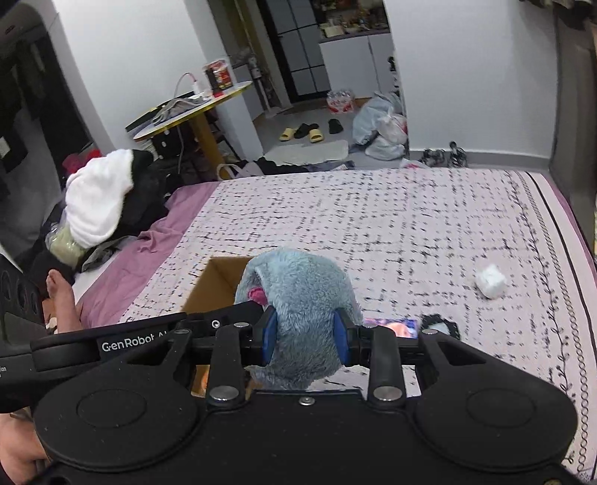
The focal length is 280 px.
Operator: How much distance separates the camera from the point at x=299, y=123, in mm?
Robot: Approx. 2524 mm.
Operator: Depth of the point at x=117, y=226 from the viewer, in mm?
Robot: Approx. 750 mm.
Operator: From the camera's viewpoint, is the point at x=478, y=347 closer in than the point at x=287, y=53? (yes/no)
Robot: Yes.
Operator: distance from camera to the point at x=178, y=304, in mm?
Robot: Approx. 478 mm.
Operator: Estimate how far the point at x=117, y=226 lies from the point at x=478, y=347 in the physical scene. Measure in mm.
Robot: Approx. 972 mm.
